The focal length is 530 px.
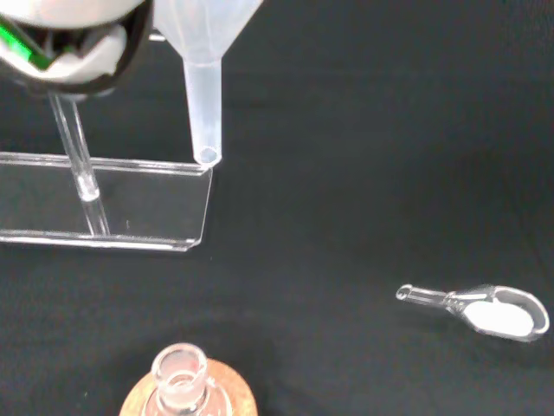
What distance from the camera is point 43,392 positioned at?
1.105 ft

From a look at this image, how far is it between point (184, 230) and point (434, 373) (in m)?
0.219

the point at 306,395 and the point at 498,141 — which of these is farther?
the point at 498,141

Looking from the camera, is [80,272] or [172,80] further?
[172,80]

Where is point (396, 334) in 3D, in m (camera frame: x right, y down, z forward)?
(0.084, 0.091, 0.382)

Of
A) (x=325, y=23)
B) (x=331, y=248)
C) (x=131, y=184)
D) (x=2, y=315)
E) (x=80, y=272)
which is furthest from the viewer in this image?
(x=325, y=23)

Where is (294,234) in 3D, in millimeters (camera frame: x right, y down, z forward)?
(13, 21, 444)

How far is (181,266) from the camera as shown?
41.3cm

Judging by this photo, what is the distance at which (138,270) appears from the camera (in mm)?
407

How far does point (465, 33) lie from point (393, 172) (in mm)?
321

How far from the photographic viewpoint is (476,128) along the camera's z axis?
1.858ft

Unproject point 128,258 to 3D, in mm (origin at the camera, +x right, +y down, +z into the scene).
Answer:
(-118, 39, 415)

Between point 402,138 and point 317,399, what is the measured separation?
299 mm

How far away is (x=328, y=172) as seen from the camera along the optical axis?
50.2 cm

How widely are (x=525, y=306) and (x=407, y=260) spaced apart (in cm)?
9.1

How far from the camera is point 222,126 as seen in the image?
21.36 inches

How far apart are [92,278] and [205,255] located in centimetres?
8.6

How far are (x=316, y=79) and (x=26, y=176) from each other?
326 mm

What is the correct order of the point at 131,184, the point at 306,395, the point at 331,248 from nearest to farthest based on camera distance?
the point at 306,395, the point at 331,248, the point at 131,184

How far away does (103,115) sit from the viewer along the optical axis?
0.541 meters

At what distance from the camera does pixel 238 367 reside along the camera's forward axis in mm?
357

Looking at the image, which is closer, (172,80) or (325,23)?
(172,80)

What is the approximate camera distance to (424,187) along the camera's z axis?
1.622 feet
